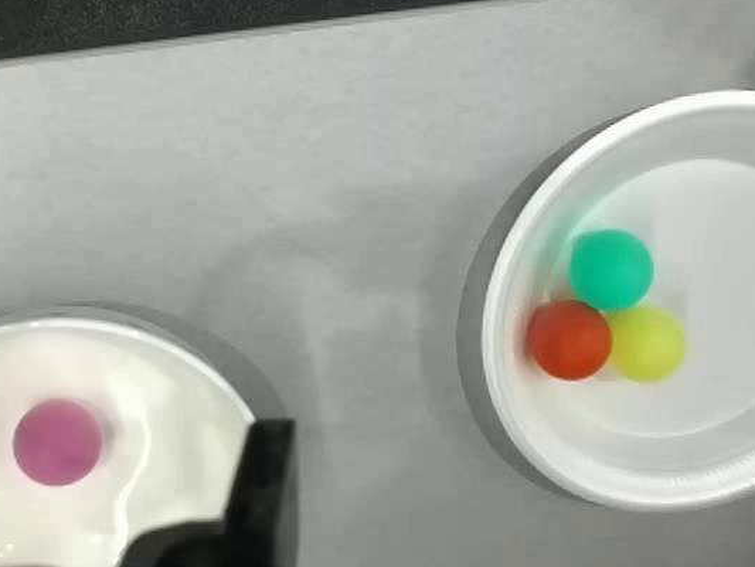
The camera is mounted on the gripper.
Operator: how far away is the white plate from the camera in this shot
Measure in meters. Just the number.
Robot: 0.540
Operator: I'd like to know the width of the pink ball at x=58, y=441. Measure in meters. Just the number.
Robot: 0.040
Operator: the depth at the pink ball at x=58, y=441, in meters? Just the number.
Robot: 0.471
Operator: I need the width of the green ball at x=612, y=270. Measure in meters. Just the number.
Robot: 0.040
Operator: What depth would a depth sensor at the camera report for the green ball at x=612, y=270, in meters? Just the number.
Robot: 0.494
